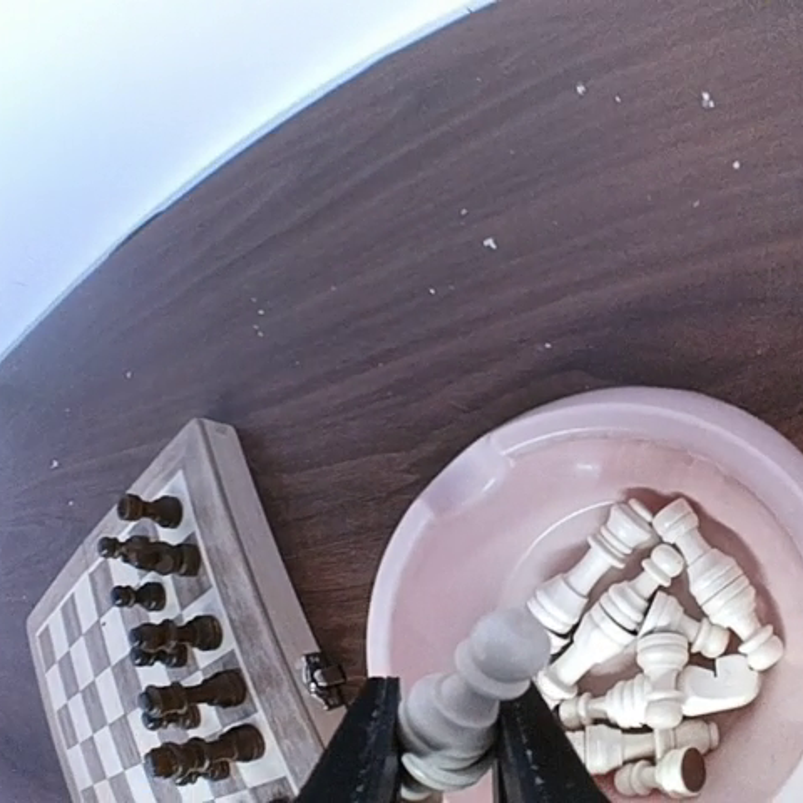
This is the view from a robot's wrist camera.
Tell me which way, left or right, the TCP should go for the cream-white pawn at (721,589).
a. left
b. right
b
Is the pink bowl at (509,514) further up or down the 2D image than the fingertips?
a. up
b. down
a
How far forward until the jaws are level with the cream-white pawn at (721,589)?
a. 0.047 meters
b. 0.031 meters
a
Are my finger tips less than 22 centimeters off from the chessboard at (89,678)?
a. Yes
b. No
b
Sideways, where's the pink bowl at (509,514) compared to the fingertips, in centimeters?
right by 2.0 centimeters
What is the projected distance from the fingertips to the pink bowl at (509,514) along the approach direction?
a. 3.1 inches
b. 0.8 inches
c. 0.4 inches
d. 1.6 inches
a
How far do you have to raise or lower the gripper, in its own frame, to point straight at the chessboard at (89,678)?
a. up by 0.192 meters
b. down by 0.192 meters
b
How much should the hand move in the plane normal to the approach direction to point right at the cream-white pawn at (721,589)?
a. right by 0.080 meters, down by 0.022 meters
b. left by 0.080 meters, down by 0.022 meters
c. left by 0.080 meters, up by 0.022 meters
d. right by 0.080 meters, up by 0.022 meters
a
